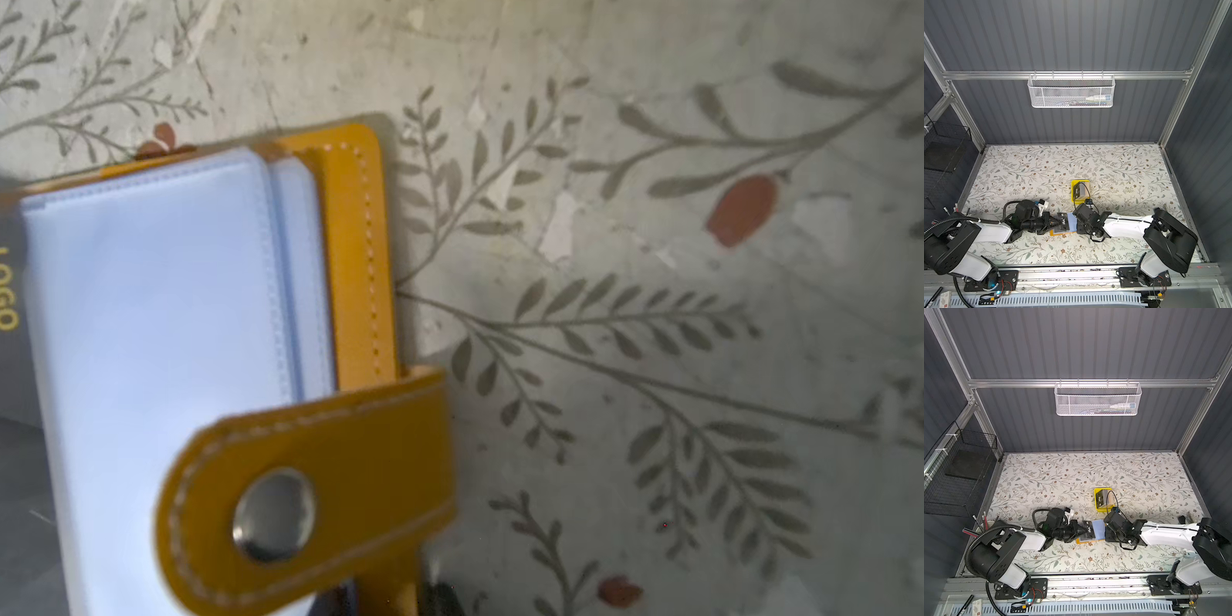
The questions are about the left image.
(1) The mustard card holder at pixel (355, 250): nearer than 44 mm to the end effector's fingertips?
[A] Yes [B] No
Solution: B
